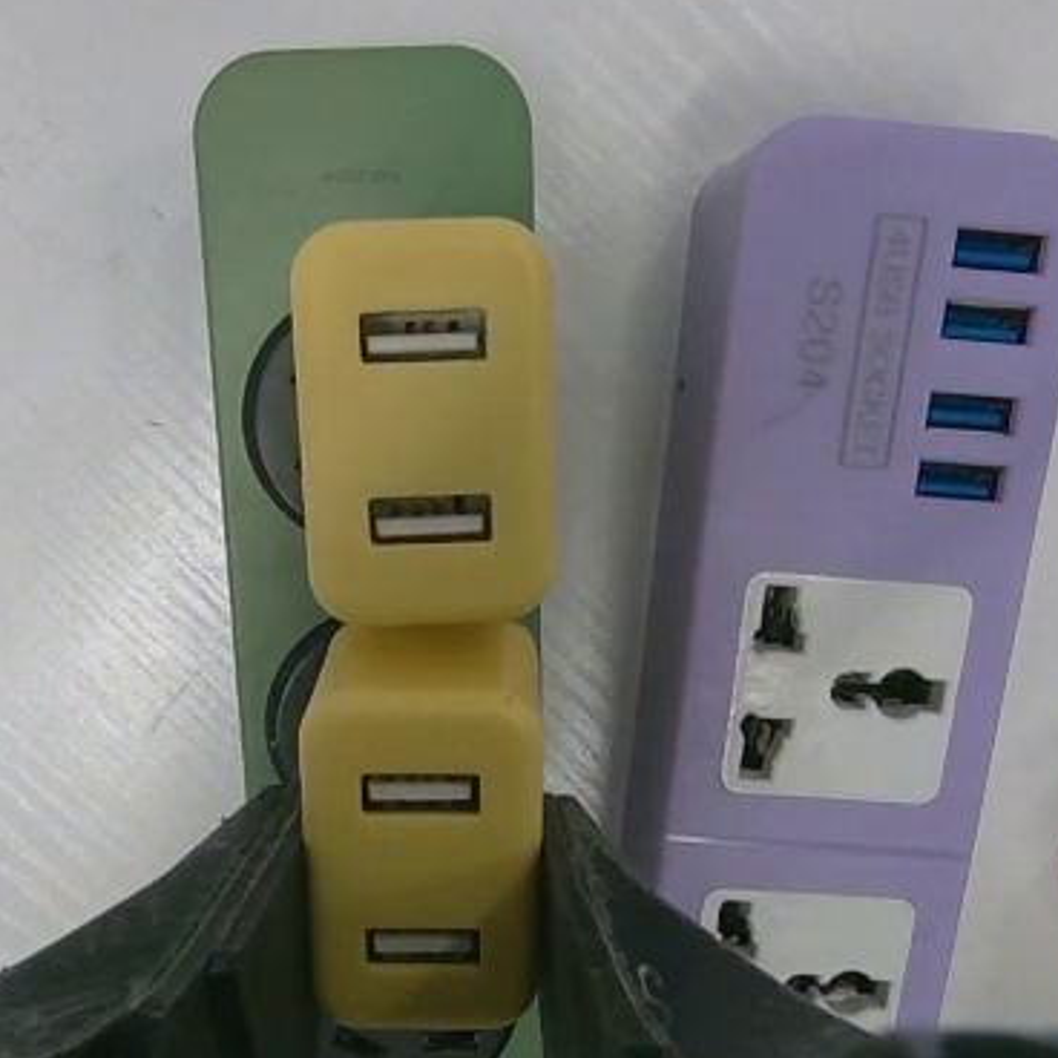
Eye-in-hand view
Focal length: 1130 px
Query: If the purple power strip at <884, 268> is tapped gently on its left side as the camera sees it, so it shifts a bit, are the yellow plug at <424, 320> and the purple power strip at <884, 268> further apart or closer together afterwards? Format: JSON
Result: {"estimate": "further apart"}
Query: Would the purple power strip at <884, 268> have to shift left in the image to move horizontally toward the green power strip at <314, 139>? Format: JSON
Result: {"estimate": "yes"}
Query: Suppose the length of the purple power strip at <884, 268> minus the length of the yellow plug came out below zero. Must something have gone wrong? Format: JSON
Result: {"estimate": "yes"}
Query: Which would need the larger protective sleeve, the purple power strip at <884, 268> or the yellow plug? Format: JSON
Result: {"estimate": "the purple power strip"}
